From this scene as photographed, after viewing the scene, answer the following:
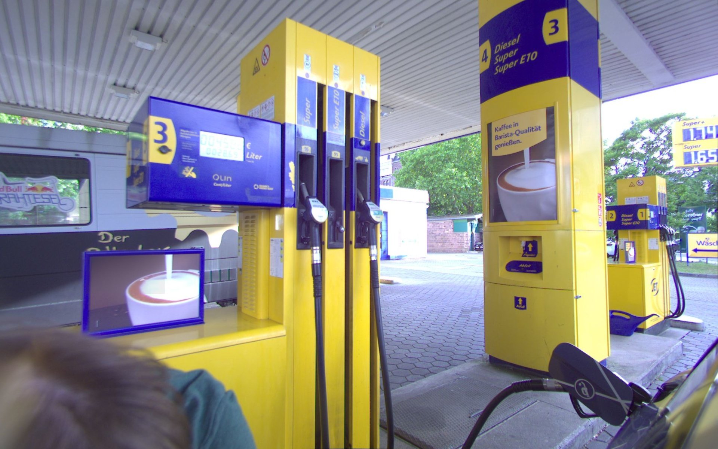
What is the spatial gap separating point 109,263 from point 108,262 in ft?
0.14

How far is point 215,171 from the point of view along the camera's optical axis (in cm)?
148

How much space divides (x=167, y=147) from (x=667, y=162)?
92.1 ft

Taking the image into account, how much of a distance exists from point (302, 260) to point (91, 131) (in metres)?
16.5

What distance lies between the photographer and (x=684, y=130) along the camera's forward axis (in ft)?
54.3

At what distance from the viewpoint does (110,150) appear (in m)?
4.56

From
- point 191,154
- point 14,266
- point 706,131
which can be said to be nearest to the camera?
point 191,154

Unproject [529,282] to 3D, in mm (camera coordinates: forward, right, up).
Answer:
(12210, 5767, -1980)

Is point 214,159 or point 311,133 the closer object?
point 214,159

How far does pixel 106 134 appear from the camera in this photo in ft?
15.2

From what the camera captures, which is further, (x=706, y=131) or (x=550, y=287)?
(x=706, y=131)

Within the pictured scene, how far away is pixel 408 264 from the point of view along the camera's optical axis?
20.2 meters

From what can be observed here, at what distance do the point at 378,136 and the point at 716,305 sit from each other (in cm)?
1085

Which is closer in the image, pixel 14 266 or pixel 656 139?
pixel 14 266

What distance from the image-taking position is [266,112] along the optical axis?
1.41m

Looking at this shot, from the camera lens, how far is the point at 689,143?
16452mm

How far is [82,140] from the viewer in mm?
4449

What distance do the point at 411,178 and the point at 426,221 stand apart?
18.6m

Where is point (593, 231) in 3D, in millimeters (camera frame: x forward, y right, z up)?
(3490, 2251, -99)

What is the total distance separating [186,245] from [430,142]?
9.85 meters

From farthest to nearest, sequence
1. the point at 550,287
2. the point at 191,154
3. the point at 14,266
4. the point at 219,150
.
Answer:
1. the point at 550,287
2. the point at 14,266
3. the point at 219,150
4. the point at 191,154

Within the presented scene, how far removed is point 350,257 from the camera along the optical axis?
416 inches

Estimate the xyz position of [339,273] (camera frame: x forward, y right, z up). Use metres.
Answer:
(10.42, -0.41, -1.44)
